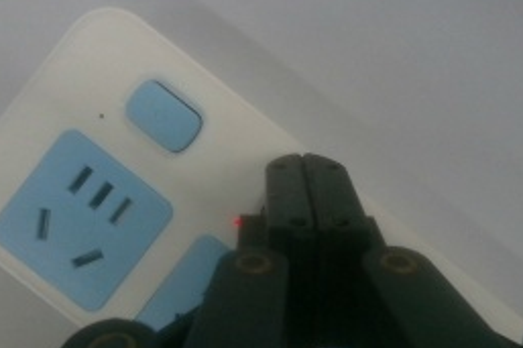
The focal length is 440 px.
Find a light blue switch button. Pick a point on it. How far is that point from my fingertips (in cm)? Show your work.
Where the fingertips would meet: at (296, 186), depth ≈ 11.2 cm
Light blue switch button: at (159, 112), depth ≈ 10.4 cm
Forward = object depth - fingertip depth = 10.4 - 11.2 = -0.8 cm
Right of the fingertips ≈ -3.3 cm
Down from the fingertips ≈ -1.8 cm
Distance = sqrt(forward^2 + right^2 + down^2) = sqrt((-0.8)^2 + (-3.3)^2 + (-1.8)^2) = 3.8 cm
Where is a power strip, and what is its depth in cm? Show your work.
Location: (108, 180)
Edges: (35, 292), (205, 71)
Span in the image = sqrt((205 - 35)^2 + (292 - 71)^2) = 279 px
Actual span ≈ 6.9 cm
Depth = focal length * actual span / span in the image = 440 * 6.9 / 279 = 10.9 cm
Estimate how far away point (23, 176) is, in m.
0.107
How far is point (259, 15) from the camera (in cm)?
13.8
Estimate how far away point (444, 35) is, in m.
0.139
